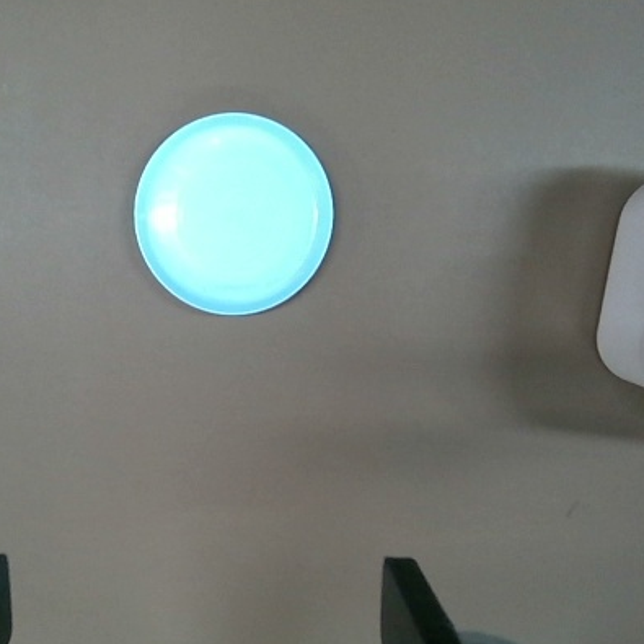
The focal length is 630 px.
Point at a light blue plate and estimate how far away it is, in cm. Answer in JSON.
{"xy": [235, 207], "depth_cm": 60.1}
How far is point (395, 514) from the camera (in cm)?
64.5
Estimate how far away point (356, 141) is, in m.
0.60
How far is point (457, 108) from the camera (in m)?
0.59
